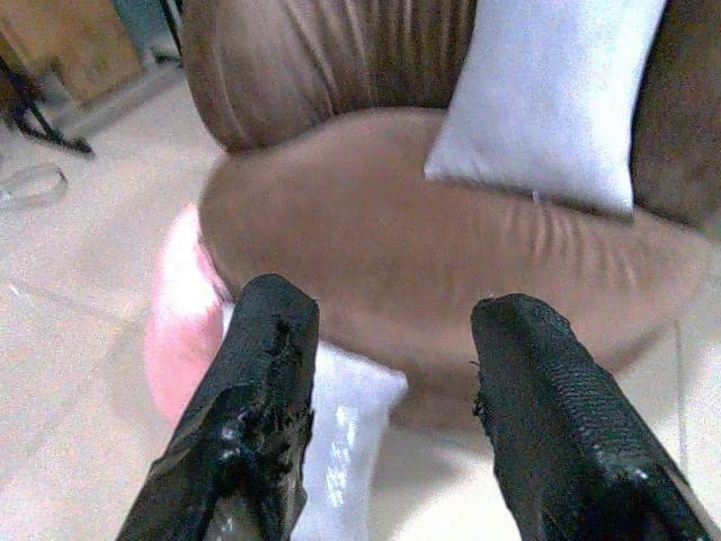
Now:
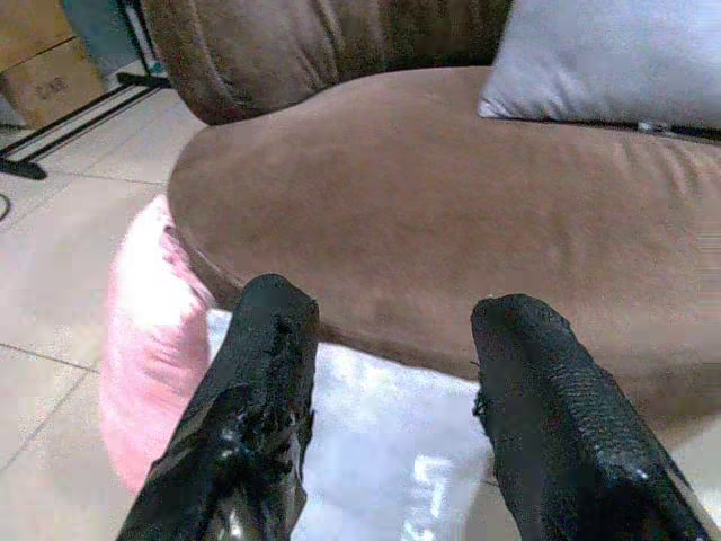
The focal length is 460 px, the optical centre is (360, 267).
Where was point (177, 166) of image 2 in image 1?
[206, 188]
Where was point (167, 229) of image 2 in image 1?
[199, 241]
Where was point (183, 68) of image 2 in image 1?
[212, 115]
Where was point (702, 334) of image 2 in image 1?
hidden
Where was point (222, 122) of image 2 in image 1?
[237, 150]
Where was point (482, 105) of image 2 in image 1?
[426, 166]
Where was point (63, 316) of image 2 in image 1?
[114, 280]
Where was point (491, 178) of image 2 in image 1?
[417, 232]
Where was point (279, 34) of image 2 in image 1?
[286, 88]
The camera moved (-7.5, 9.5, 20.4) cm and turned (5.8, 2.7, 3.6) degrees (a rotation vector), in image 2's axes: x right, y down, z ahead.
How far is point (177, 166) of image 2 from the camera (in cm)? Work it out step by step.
Same point in image 1: (206, 188)
Lens distortion: small
Corrected for the turn = (206, 188) rotated by (-5.8, -2.7, -3.6) degrees = (180, 245)
Disparity in y = 245 - 166 = 79 px
Pixels from centre = 245 - 267 = -22 px
Depth = (focal length × move down - pixels from centre × move ahead) / disparity = (460 × 9.5 - (-22) × 20.4) / 79 = (4370 - (-448.8)) / 79 = 4818.8 / 79 = 61.0 cm
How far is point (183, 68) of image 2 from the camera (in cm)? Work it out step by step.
Same point in image 1: (212, 115)
Lens distortion: small
Corrected for the turn = (212, 115) rotated by (-5.8, -2.7, -3.6) degrees = (184, 173)
Disparity in y = 173 - 68 = 105 px
Pixels from centre = 173 - 267 = -94 px
Depth = (focal length × move down - pixels from centre × move ahead) / disparity = (460 × 9.5 - (-94) × 20.4) / 105 = (4370 - (-1917.6)) / 105 = 6287.6 / 105 = 59.9 cm
